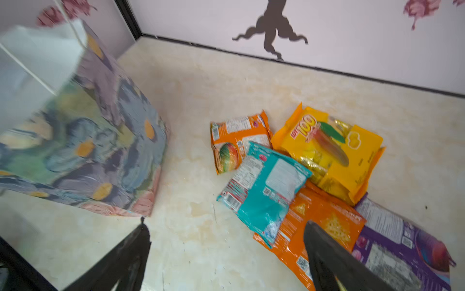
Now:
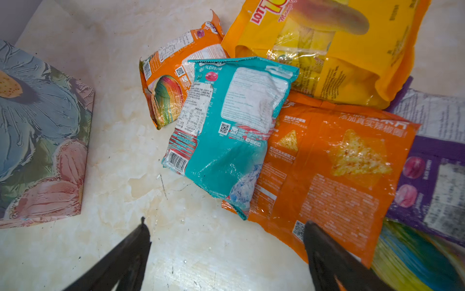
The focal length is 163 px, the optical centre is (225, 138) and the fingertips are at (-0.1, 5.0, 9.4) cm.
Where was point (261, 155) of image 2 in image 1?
[284, 213]
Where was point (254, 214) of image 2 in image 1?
[274, 246]
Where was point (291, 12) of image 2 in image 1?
[312, 139]
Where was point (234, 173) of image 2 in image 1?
[267, 219]
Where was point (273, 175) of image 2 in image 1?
[289, 226]
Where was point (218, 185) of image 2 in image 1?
[258, 224]
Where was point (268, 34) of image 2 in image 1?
[298, 147]
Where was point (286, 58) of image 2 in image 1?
[306, 163]
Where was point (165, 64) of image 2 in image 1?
[231, 136]
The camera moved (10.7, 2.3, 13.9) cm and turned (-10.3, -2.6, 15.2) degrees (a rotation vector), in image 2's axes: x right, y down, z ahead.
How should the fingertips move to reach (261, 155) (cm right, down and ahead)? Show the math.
Match in image 1: (284, 213)
Lens distortion: small
Corrected for the turn = (284, 213) rotated by (10.3, 2.6, -15.2) degrees = (302, 163)
Parallax in x = 302 - 261 = 41 px
Pixels from centre = 302 - 225 = 77 px
Depth = (focal length * move right - pixels from centre * move ahead) / parallax = (163 * 10.7 - 77 * 13.9) / 41 = (1744.1 - 1070.3) / 41 = 673.8 / 41 = 16.4 cm
Right of the camera = (x - centre x) * depth / focal length = (261 - 225) * 16.4 / 163 = 3.6 cm
Down from the camera = (y - centre y) * depth / focal length = (155 - 138) * 16.4 / 163 = 1.7 cm
From the fingertips = (right, down, depth) - fingertips = (3.6, 1.7, 16.4) - (-0.1, 5.0, 9.4) = (3.7, -3.3, 7.0) cm
If I closed now, would that point be between the fingertips? no
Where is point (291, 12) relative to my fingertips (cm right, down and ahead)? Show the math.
Match in image 1: (312, 139)
Lens distortion: small, but non-square pixels can throw off triangulation
Depth by eye ≈ 17.5 cm
Right of the camera ≈ 7.2 cm
Down from the camera ≈ -12.7 cm
From the fingertips = (right, down, depth) - fingertips = (7.2, -12.7, 17.5) - (-0.1, 5.0, 9.4) = (7.3, -17.7, 8.1) cm
If I closed now, would that point be between the fingertips? no
